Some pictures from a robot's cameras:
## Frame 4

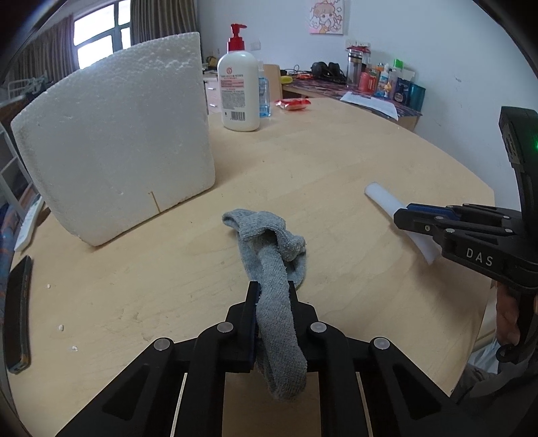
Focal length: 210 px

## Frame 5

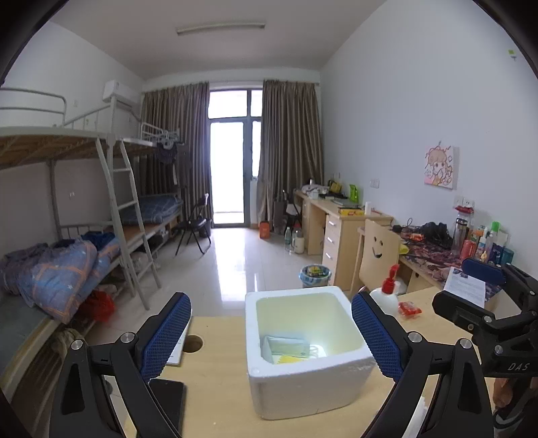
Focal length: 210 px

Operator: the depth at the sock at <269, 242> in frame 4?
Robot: 11.5 centimeters
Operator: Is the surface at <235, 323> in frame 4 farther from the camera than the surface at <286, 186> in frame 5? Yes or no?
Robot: No
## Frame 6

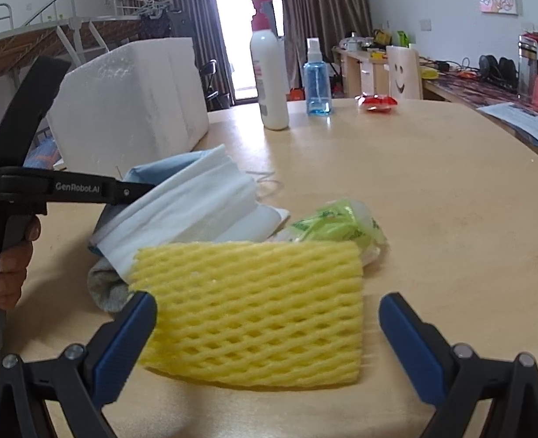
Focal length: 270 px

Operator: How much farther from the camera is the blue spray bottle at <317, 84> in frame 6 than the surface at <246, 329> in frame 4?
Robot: 30.4 centimeters
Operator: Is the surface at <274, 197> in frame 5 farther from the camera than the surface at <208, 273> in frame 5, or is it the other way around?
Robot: The surface at <274, 197> in frame 5
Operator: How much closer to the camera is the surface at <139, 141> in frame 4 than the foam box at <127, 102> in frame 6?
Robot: 10.6 centimeters
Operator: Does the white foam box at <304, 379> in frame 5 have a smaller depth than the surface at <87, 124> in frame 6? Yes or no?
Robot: Yes
